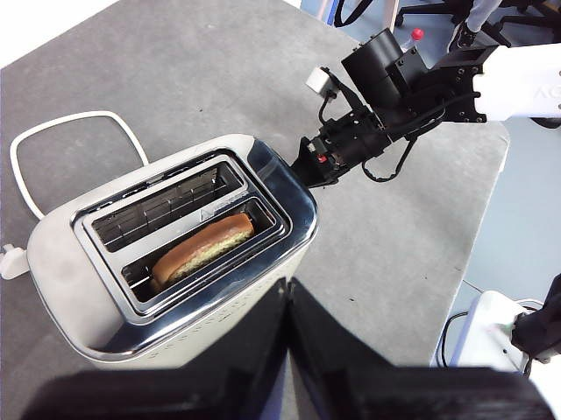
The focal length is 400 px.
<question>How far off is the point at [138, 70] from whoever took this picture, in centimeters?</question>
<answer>Maybe 69.0 cm.</answer>
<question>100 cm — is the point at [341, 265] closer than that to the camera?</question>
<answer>Yes.</answer>
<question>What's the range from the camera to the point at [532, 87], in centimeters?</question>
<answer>Roughly 34.7 cm from the viewpoint.</answer>
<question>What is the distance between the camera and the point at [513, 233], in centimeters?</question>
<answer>Maybe 189.9 cm.</answer>
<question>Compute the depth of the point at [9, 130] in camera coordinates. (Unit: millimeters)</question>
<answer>Looks like 580 mm.</answer>
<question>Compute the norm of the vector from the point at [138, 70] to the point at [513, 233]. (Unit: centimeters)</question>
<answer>That's roughly 183.0 cm.</answer>
